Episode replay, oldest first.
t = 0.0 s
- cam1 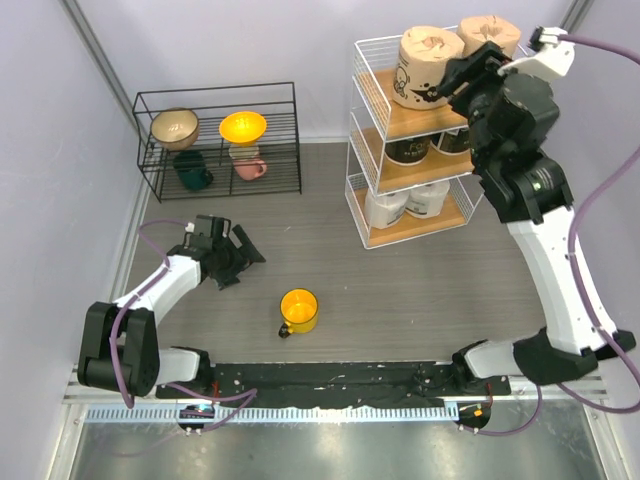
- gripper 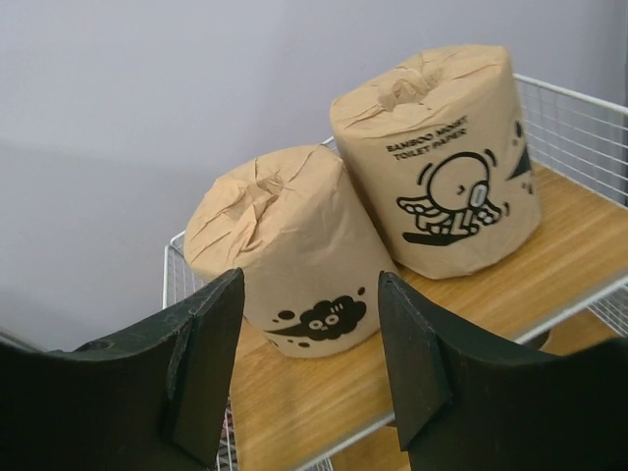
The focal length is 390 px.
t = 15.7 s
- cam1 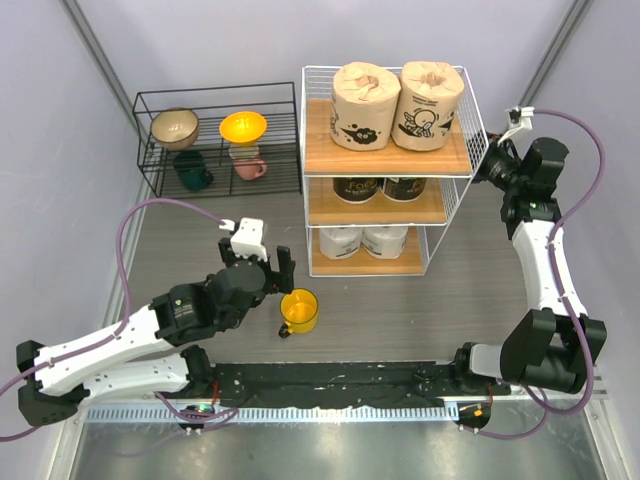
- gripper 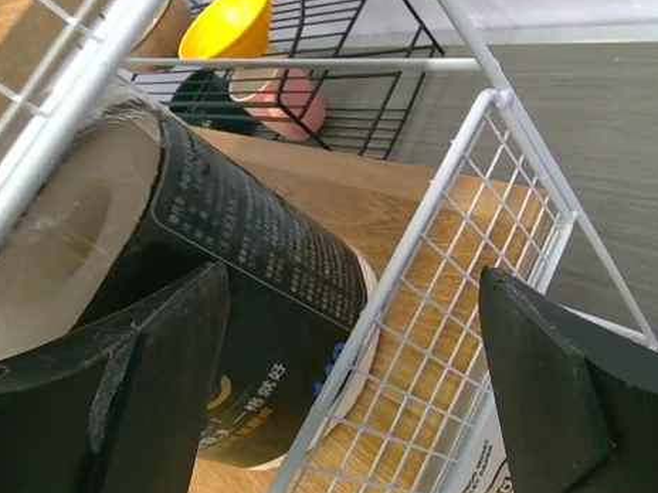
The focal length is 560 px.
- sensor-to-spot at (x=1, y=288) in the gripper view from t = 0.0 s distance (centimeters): 71.7
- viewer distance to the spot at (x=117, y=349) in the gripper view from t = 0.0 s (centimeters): 7.1
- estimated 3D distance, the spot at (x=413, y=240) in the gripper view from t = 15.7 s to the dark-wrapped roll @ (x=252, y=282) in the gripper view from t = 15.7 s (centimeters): 4.5
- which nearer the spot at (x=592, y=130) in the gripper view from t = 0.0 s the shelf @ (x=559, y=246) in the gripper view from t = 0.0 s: shelf @ (x=559, y=246) in the gripper view from t = 0.0 s
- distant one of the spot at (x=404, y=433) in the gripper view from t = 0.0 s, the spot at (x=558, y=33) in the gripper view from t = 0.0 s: spot at (x=558, y=33) in the gripper view from t = 0.0 s
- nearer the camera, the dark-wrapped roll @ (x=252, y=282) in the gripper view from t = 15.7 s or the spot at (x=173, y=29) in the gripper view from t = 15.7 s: dark-wrapped roll @ (x=252, y=282) in the gripper view from t = 15.7 s
